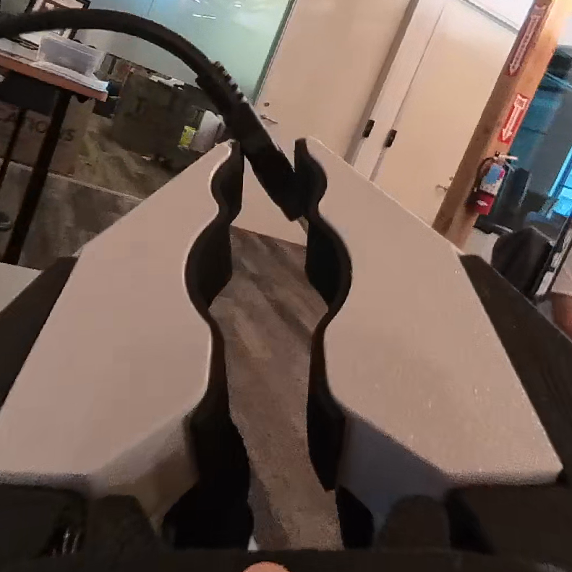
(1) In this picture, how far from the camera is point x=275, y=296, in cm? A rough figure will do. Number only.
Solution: 345
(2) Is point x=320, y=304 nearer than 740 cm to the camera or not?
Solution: Yes.
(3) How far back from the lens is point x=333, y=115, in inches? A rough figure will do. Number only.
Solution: 178
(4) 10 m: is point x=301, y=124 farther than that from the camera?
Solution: No.
